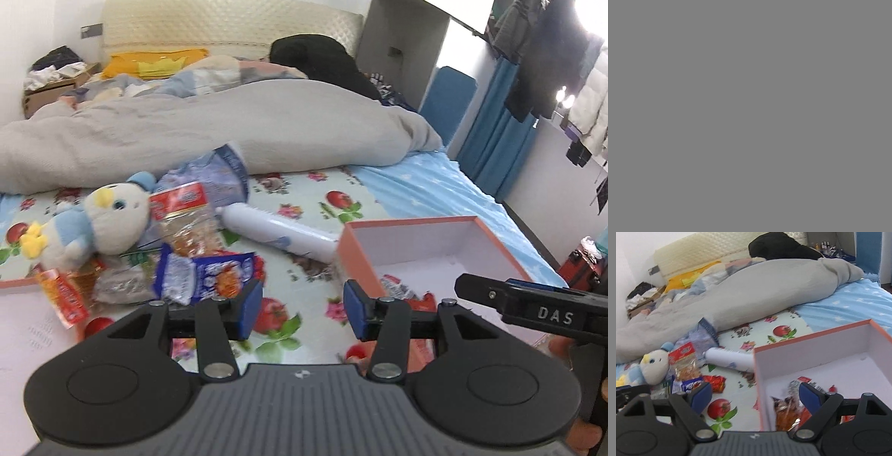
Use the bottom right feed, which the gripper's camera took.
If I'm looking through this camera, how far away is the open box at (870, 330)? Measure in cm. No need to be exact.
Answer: That's 39 centimeters.
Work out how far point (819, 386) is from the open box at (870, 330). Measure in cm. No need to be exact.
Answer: ~21 centimeters
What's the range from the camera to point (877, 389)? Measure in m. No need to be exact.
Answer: Roughly 0.34 meters.
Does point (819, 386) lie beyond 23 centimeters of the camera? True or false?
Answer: True
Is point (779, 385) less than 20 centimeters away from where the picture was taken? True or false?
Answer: False
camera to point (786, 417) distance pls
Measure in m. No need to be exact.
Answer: It's roughly 0.34 meters from the lens.
